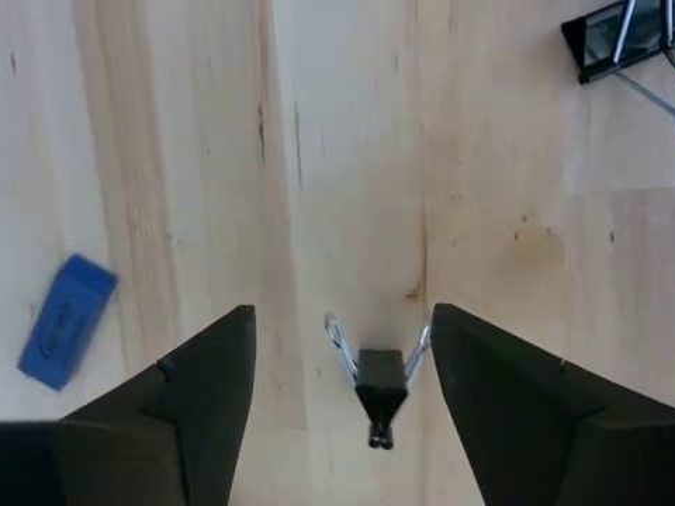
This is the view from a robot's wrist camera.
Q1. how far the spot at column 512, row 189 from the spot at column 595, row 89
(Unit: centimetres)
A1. Looks like 3.9cm.

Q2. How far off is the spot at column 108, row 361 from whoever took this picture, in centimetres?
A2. 17.2cm or so.

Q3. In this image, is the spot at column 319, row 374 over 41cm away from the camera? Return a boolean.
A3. false

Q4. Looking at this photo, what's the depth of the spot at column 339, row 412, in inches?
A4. It's 6.6in away.

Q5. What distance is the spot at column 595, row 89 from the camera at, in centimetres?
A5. 14.6cm.

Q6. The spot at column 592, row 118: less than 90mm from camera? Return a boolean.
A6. false

